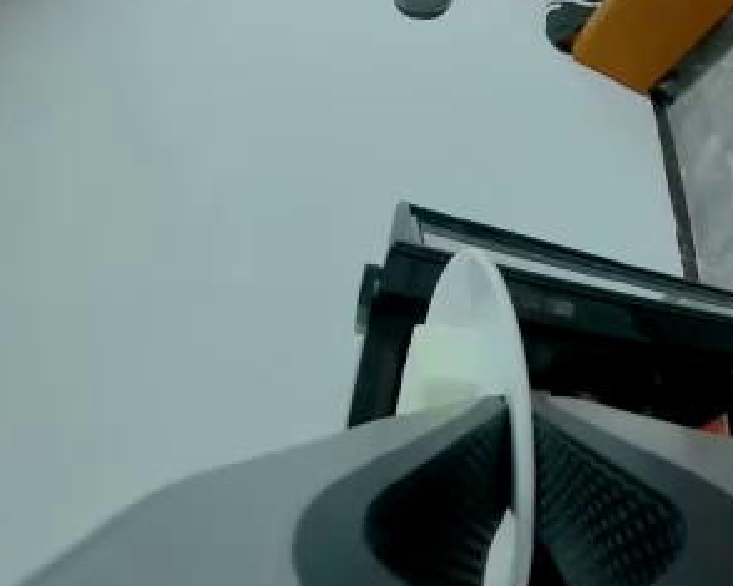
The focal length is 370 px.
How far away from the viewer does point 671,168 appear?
1.082 m

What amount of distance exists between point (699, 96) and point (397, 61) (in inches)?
48.61

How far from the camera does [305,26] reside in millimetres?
1040

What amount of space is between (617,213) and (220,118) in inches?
47.19

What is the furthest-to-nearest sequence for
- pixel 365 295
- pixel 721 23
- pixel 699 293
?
1. pixel 721 23
2. pixel 699 293
3. pixel 365 295

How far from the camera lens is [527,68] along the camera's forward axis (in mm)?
1116

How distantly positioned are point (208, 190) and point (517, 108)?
3.083 ft

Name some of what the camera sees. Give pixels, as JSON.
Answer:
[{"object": "plate", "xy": [462, 347]}]

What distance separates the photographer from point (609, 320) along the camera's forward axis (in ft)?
1.085

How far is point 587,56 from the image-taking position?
3.748 feet

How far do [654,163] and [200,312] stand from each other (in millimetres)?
1530

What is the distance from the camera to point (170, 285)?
0.817 m

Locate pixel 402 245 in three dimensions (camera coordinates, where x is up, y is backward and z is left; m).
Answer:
(0.039, -0.314, -0.029)

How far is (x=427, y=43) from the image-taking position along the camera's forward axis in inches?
42.54

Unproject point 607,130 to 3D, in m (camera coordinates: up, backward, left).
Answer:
(0.586, -1.089, -0.857)

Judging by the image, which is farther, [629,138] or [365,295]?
[629,138]

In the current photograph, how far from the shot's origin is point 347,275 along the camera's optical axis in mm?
864

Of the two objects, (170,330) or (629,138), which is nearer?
(170,330)
